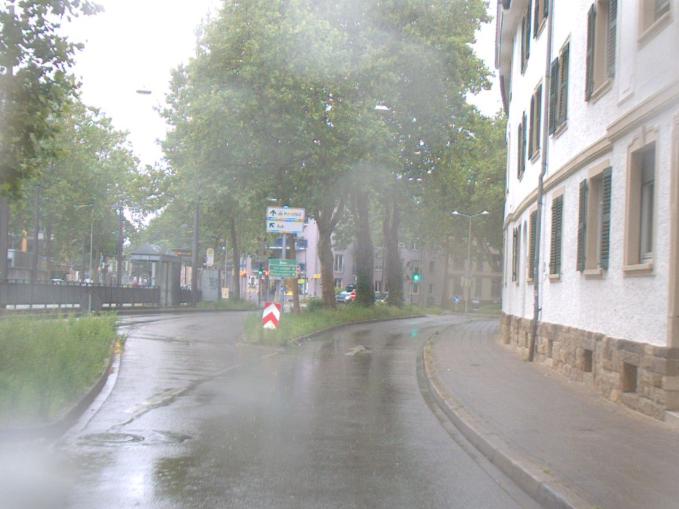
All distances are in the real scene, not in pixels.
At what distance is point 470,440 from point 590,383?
6.47m

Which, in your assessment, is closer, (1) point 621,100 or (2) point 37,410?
(2) point 37,410

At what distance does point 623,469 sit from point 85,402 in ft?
22.5

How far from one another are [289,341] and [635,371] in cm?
1694

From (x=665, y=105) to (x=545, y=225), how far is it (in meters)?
10.6

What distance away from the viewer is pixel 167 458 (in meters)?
8.89

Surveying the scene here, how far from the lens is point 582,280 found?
59.8ft

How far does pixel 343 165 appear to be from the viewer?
38.8 meters

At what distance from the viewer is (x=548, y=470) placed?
8.12 metres

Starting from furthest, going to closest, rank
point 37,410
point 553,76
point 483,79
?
1. point 483,79
2. point 553,76
3. point 37,410

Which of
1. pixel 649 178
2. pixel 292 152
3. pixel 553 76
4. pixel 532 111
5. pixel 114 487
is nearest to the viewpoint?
pixel 114 487

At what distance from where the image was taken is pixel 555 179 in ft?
70.1

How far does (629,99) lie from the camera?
14.5 metres

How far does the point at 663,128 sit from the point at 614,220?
254cm

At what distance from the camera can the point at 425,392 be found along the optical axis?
53.3ft

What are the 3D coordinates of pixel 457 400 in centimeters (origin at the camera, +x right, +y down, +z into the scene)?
(168, 198, 1417)

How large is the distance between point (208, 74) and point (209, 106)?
6.91 ft

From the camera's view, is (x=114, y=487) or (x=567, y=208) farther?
(x=567, y=208)

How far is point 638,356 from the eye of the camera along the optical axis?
13.3m

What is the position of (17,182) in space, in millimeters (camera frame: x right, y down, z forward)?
(-4801, -1022, 14695)

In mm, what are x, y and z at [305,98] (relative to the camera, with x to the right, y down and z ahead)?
(-1287, -5610, 37790)

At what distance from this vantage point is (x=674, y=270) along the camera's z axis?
40.0 feet
